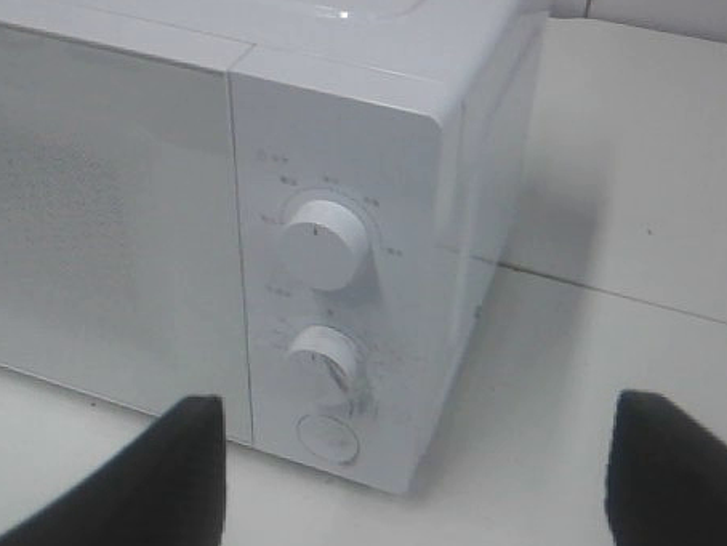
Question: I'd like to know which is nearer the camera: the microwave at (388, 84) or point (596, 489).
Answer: the microwave at (388, 84)

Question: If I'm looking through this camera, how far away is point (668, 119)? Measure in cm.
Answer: Point (668, 119) sits about 87.0 cm away.

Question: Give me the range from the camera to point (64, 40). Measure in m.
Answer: Point (64, 40) sits about 0.349 m away.

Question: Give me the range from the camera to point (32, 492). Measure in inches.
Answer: The depth is 18.4 in.

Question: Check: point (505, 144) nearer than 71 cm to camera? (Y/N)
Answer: Y

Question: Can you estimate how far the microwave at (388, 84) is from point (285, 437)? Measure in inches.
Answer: Straight line: 8.7 in.

